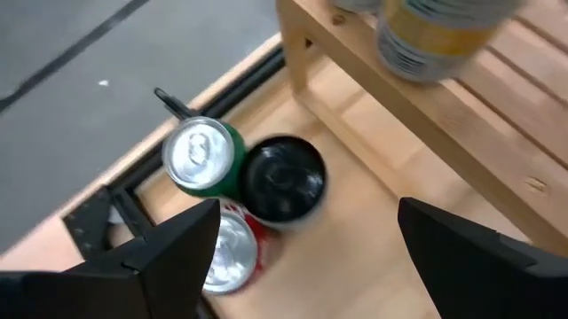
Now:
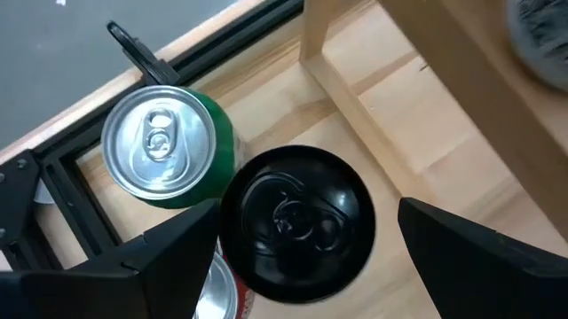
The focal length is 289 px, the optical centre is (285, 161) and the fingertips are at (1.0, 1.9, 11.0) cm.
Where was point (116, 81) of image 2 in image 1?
[160, 128]
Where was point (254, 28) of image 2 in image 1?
[253, 79]
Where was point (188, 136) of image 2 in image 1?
[216, 149]
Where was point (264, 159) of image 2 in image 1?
[260, 146]
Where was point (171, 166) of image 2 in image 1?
[207, 167]
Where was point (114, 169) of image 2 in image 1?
[173, 173]
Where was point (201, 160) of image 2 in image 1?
[225, 162]
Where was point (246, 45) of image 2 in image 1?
[251, 91]
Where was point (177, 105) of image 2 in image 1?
[208, 130]
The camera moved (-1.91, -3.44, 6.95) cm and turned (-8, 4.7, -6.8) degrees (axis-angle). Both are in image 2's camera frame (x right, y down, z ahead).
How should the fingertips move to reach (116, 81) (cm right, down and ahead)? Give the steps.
Match in image 1: (160, 128)
Lens distortion: small, but the shift is too small to rely on once the turn is undone
Depth ≈ 25.4 cm
Right of the camera ≈ -15.1 cm
Down from the camera ≈ -7.1 cm
Offset = (right, down, depth) - fingertips = (-15.1, -7.1, 25.4) - (1.0, 1.9, 11.0) = (-16.1, -9.0, 14.4) cm
Would the fingertips close on that exact spot? no
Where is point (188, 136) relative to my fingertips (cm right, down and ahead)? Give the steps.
Match in image 1: (216, 149)
Lens distortion: small
With the camera's turn undone = (216, 149) rotated by (8, -4.7, 6.8) degrees = (193, 97)
Disparity in y = 97 - 136 = -39 px
Pixels from centre = 97 - 161 = -64 px
Depth = (focal length × move down - pixels from centre × move ahead) / disparity = (289 × (-3.44) - (-64) × 6.95) / (-39) = (-994.16 - (-444.8)) / (-39) = -549.36 / (-39) = 14.1 cm
Right of the camera = (x - centre x) × depth / focal length = (188 - 285) × 14.1 / 289 = -4.7 cm
Down from the camera = (y - centre y) × depth / focal length = (136 - 161) × 14.1 / 289 = -1.2 cm
Offset = (right, down, depth) - fingertips = (-4.7, -1.2, 14.1) - (1.0, 1.9, 11.0) = (-5.7, -3.1, 3.1) cm
Would the fingertips close on that exact spot? no
